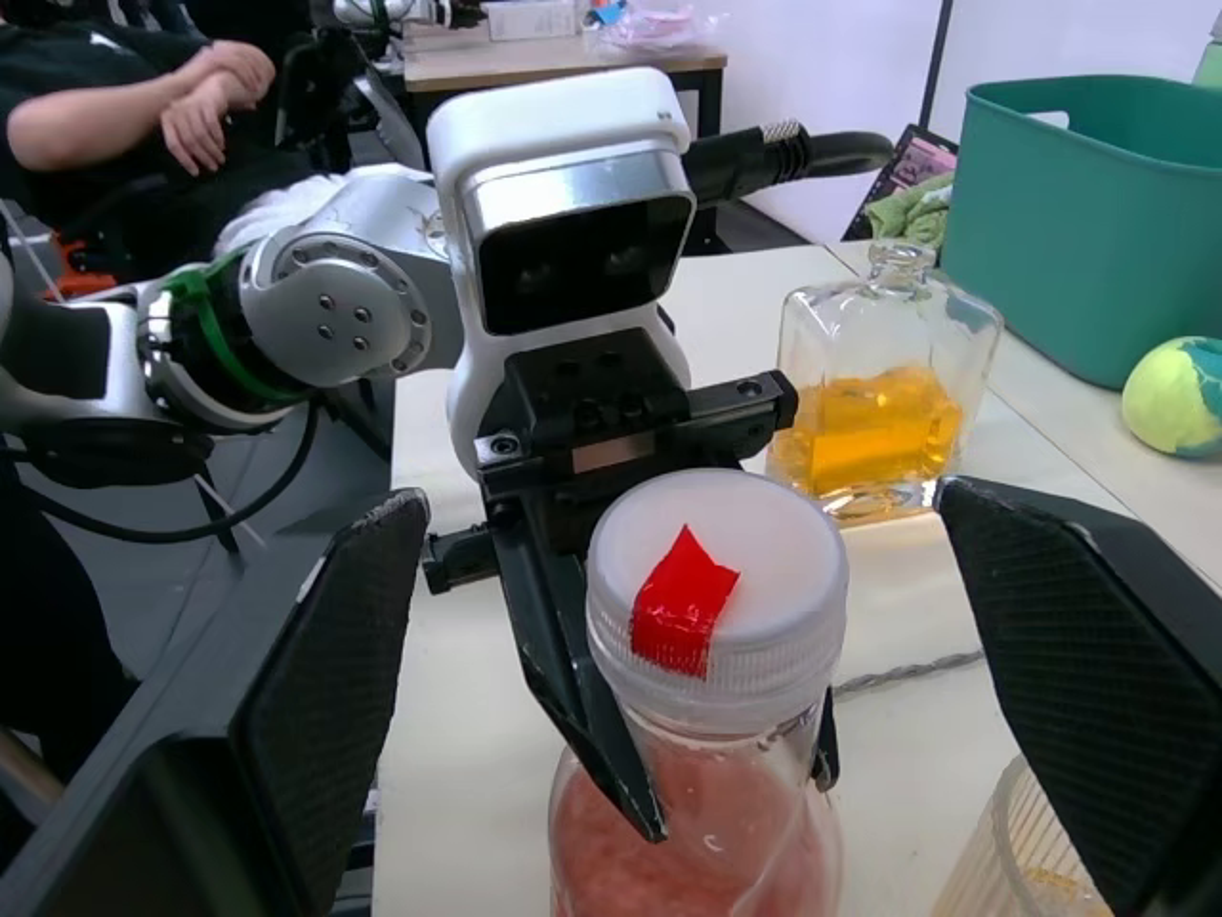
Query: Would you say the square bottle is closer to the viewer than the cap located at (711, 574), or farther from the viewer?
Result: farther
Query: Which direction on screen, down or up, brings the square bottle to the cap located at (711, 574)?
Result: down
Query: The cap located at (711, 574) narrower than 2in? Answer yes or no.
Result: yes
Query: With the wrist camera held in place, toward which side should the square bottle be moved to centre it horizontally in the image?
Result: left
